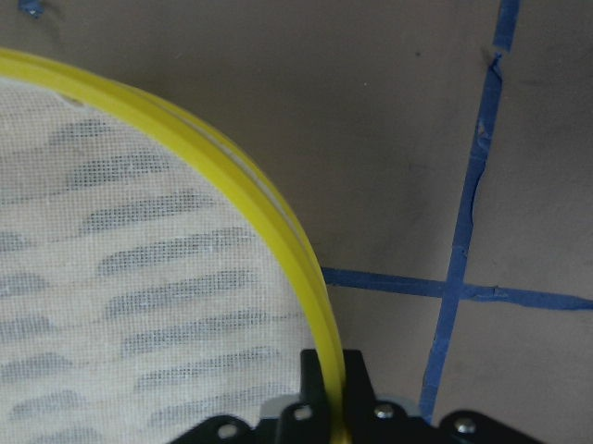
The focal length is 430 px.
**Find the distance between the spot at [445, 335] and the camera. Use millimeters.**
254 mm

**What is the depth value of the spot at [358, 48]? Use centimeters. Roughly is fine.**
22 cm

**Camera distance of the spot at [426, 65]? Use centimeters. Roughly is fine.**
22 cm

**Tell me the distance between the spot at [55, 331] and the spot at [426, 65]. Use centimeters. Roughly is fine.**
21 cm

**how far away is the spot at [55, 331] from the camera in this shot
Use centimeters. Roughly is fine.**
17 cm

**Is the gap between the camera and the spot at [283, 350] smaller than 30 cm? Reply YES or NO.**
YES

